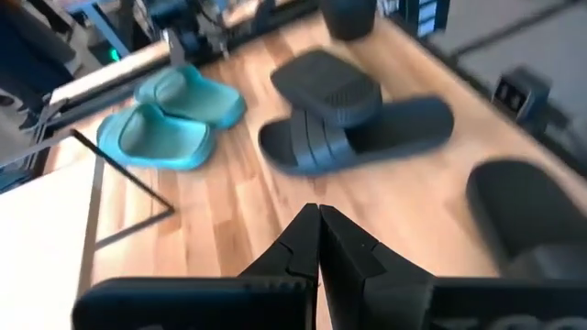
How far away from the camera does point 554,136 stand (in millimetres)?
333

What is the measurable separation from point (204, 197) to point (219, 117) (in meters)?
0.142

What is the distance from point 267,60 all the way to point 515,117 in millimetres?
429

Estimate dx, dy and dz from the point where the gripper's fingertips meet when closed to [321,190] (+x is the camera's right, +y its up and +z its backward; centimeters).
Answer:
(2.4, -1.0, -27.9)

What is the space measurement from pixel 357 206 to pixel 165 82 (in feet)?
1.395

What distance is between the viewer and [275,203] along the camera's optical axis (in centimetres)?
39.6

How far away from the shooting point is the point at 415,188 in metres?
0.355

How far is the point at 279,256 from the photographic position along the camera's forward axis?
0.066m

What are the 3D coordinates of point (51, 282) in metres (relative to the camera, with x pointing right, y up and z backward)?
(-0.175, -0.083, -0.210)

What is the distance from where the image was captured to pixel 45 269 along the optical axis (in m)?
0.220

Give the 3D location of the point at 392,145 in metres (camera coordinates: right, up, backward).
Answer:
(0.119, 0.028, -0.366)

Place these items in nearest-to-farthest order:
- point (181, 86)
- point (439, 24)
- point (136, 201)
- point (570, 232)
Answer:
1. point (570, 232)
2. point (136, 201)
3. point (181, 86)
4. point (439, 24)

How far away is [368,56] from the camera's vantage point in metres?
0.517

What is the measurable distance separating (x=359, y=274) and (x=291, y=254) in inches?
0.60

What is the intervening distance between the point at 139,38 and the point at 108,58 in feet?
0.788

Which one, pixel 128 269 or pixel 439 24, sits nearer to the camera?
pixel 128 269

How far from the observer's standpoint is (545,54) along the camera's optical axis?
1570 millimetres

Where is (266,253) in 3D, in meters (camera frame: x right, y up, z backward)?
(-0.007, -0.020, -0.068)

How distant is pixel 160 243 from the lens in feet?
1.339

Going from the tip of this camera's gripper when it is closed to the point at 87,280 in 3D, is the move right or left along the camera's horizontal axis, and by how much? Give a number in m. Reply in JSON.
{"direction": "left", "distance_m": 0.160}

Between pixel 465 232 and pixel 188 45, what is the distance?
60.2cm

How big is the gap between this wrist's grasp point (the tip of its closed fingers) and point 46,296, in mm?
219

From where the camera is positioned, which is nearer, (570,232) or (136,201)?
(570,232)

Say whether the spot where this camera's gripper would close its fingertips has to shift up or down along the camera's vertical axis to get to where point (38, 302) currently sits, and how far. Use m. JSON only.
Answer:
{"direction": "down", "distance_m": 0.074}

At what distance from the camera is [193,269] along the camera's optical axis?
37.2cm

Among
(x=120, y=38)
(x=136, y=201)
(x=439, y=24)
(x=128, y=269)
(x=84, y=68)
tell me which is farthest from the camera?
(x=84, y=68)

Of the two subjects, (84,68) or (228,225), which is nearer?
(228,225)
